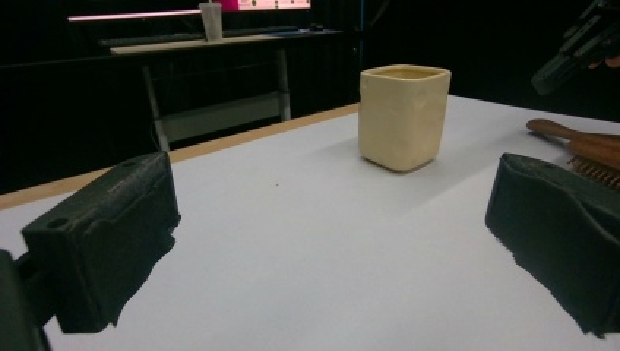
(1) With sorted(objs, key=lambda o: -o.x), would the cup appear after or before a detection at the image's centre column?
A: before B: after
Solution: A
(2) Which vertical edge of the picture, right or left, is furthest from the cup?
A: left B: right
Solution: A
